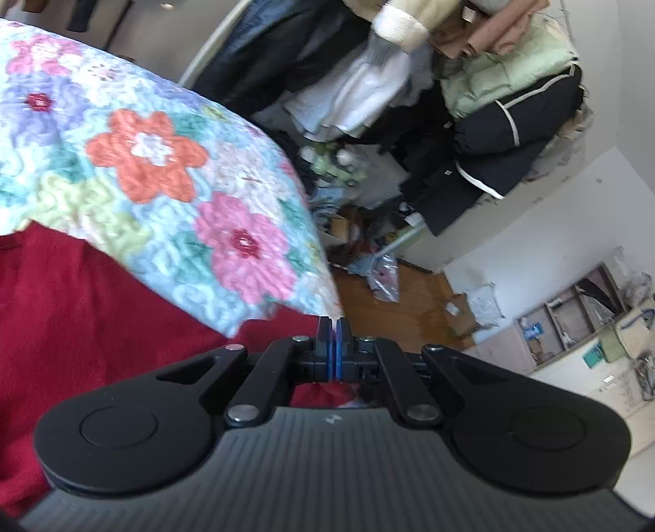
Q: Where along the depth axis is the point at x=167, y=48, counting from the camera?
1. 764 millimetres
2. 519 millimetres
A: 1
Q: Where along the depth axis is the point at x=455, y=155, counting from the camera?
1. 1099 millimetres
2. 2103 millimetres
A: 1
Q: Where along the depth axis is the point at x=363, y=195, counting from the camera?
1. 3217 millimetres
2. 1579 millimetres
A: 2
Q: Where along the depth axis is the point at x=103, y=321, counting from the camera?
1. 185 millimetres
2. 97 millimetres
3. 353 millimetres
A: 1
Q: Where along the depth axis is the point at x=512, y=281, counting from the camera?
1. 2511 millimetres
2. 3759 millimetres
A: 1
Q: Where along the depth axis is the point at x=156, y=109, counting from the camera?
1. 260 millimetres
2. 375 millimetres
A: 2
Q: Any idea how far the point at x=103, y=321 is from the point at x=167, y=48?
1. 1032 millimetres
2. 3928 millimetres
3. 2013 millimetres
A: 1
